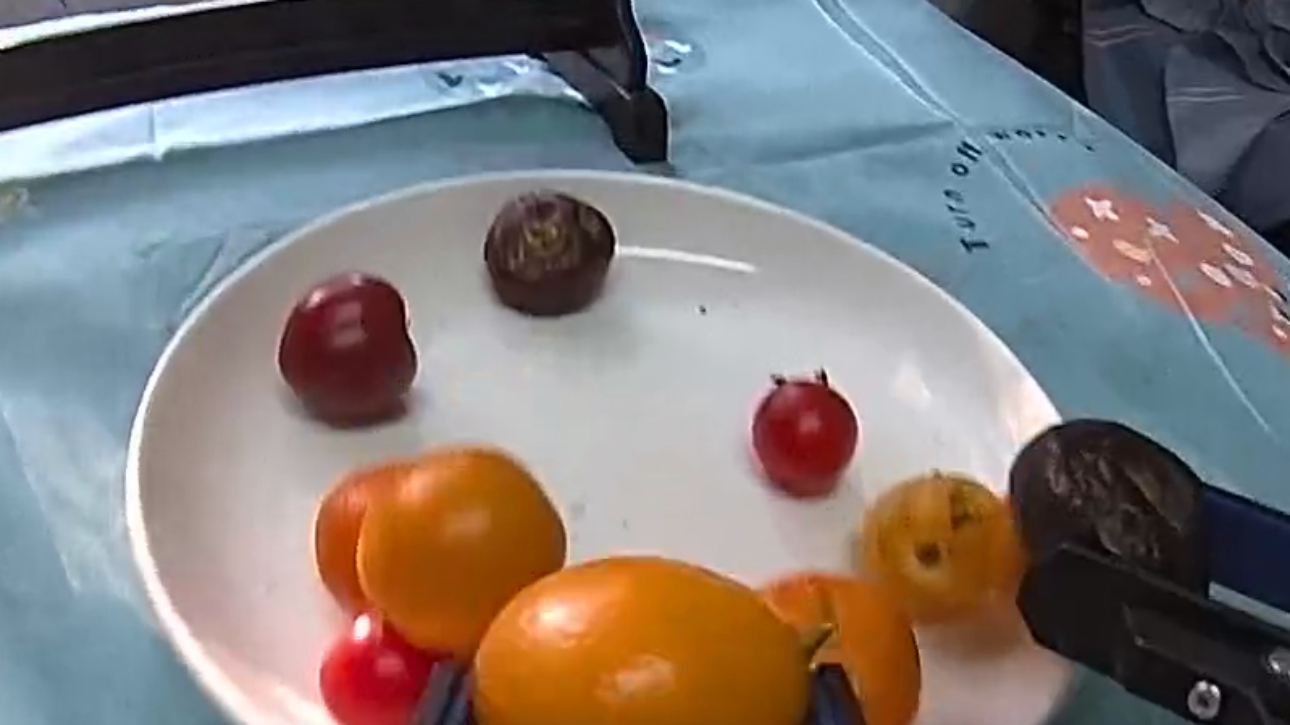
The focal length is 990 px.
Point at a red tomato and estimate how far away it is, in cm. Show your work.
Location: (799, 433)
Endpoints: (764, 397), (842, 475)
Size in the image = sqrt((842 - 764)**2 + (475 - 397)**2) = 110 px
Actual size ~ 3.1 cm
Depth = focal length * actual size / size in the image = 990 * 3.1 / 110 = 27.9 cm
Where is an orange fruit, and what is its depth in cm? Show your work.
Location: (459, 527)
Endpoints: (377, 613), (524, 470)
Size in the image = sqrt((524 - 377)**2 + (613 - 470)**2) = 205 px
Actual size ~ 3.8 cm
Depth = focal length * actual size / size in the image = 990 * 3.8 / 205 = 18.4 cm
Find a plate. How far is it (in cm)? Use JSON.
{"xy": [630, 404], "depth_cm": 30.1}
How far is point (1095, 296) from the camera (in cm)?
37.3
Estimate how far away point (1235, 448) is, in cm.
31.3
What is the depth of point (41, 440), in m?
0.259
